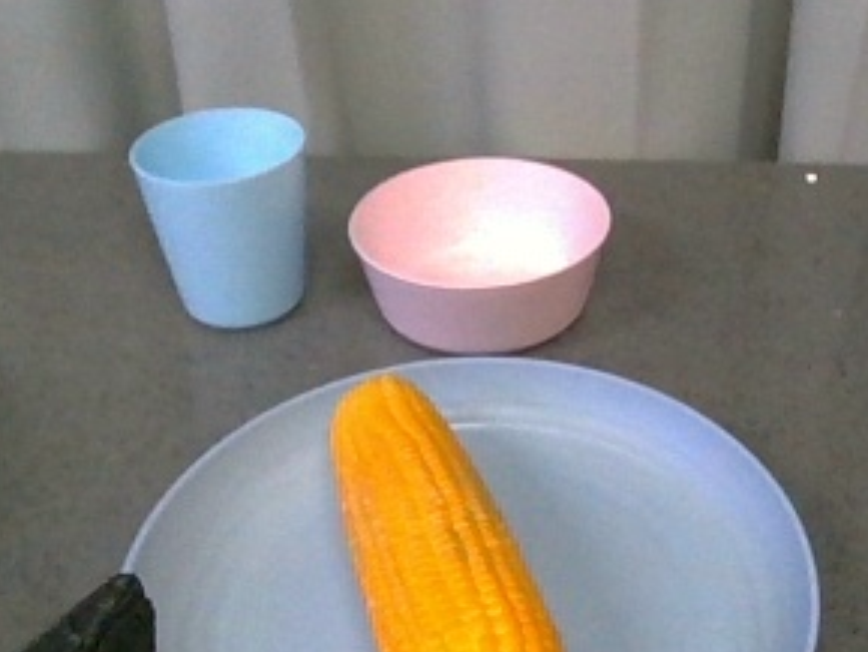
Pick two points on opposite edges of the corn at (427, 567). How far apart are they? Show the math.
Real span ~ 4.8 cm
Endpoints: (365, 591), (512, 536)
Span in the image = sqrt((512 - 365)**2 + (591 - 536)**2) = 157 px
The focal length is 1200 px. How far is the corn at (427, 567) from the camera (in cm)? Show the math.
Depth = focal length * real span / span in the image = 1200 * 4.8 / 157 = 36.7 cm
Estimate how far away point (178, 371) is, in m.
0.53
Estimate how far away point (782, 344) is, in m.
0.55
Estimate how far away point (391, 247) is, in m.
0.57
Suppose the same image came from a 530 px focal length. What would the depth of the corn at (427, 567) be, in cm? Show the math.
Depth = focal length * real span / span in the image = 530 * 4.8 / 157 = 16.2 cm
